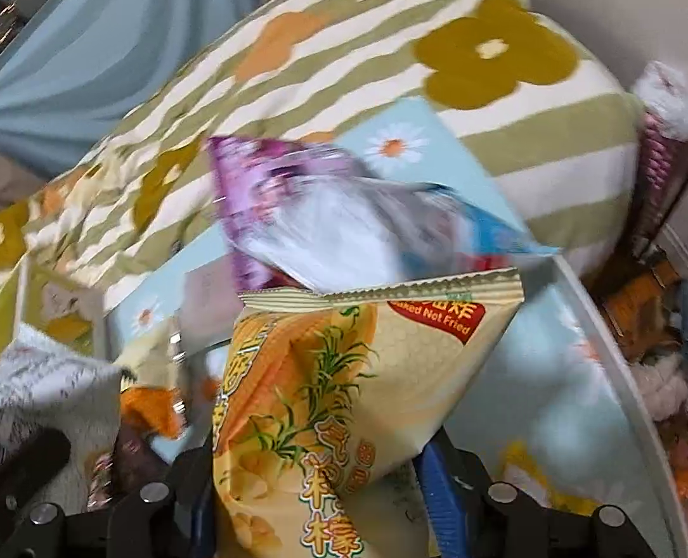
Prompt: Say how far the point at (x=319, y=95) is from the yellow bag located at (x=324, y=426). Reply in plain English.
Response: That's roughly 27.5in.

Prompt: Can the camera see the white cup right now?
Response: No.

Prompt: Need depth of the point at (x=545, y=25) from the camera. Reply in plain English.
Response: I'd estimate 18.6in.

